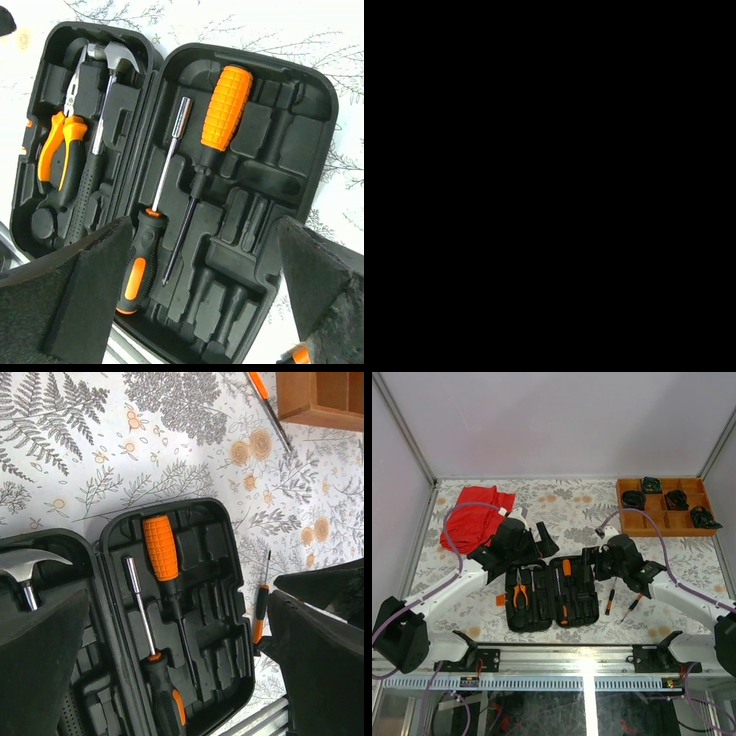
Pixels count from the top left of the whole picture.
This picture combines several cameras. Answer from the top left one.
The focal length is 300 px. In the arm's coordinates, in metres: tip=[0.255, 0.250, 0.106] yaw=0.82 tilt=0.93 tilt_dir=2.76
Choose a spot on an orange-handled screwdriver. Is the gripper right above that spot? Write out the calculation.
Orange-handled screwdriver: pixel (225, 106)
Spot straight below the gripper: (252, 207)
Error right in the picture ≈ -0.020 m
Error up in the picture ≈ 0.076 m
Picture right, in the arm's axes = (cos(yaw), sin(yaw)) = (cos(0.82), sin(0.82)) = (0.682, 0.731)
Picture up, in the arm's axes = (-sin(yaw), cos(yaw)) = (-0.731, 0.682)
Move = error right × picture right + error up × picture up = -0.020 × (0.682, 0.731) + 0.076 × (-0.731, 0.682) = (-0.069, 0.037) m
Goal = tip + move = (0.255, 0.250) + (-0.069, 0.037) = (0.186, 0.287) m
Distance to move = √((-0.069)² + 0.037²) = 0.078 m
Lined up (within 0.02 m)? 0.078 ≥ 0.02, so no
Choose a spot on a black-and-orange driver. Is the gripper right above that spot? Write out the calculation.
Black-and-orange driver: pixel (136, 261)
Spot straight below the gripper: (252, 207)
Error right in the picture ≈ -0.102 m
Error up in the picture ≈ -0.050 m
Picture right, in the arm's axes = (cos(yaw), sin(yaw)) = (cos(0.82), sin(0.82)) = (0.682, 0.731)
Picture up, in the arm's axes = (-sin(yaw), cos(yaw)) = (-0.731, 0.682)
Move = error right × picture right + error up × picture up = -0.102 × (0.682, 0.731) + (-0.050) × (-0.731, 0.682) = (-0.033, -0.109) m
Goal = tip + move = (0.255, 0.250) + (-0.033, -0.109) = (0.222, 0.141) m
Distance to move = √((-0.033)² + (-0.109)²) = 0.114 m
Lined up (within 0.02 m)? 0.114 ≥ 0.02, so no
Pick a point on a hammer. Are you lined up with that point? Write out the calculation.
Hammer: pixel (115, 57)
Spot straight below the gripper: (252, 207)
Error right in the picture ≈ -0.132 m
Error up in the picture ≈ 0.135 m
Picture right, in the arm's axes = (cos(yaw), sin(yaw)) = (cos(0.82), sin(0.82)) = (0.682, 0.731)
Picture up, in the arm's axes = (-sin(yaw), cos(yaw)) = (-0.731, 0.682)
Move = error right × picture right + error up × picture up = -0.132 × (0.682, 0.731) + 0.135 × (-0.731, 0.682) = (-0.189, -0.004) m
Goal = tip + move = (0.255, 0.250) + (-0.189, -0.004) = (0.066, 0.246) m
Distance to move = √((-0.189)² + (-0.004)²) = 0.189 m
Lined up (within 0.02 m)? 0.189 ≥ 0.02, so no
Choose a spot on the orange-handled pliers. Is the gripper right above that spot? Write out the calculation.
Orange-handled pliers: pixel (74, 131)
Spot straight below the gripper: (252, 207)
Error right in the picture ≈ -0.187 m
Error up in the picture ≈ 0.070 m
Picture right, in the arm's axes = (cos(yaw), sin(yaw)) = (cos(0.82), sin(0.82)) = (0.682, 0.731)
Picture up, in the arm's axes = (-sin(yaw), cos(yaw)) = (-0.731, 0.682)
Move = error right × picture right + error up × picture up = -0.187 × (0.682, 0.731) + 0.070 × (-0.731, 0.682) = (-0.179, -0.089) m
Goal = tip + move = (0.255, 0.250) + (-0.179, -0.089) = (0.076, 0.161) m
Distance to move = √((-0.179)² + (-0.089)²) = 0.200 m
Lined up (within 0.02 m)? 0.200 ≥ 0.02, so no
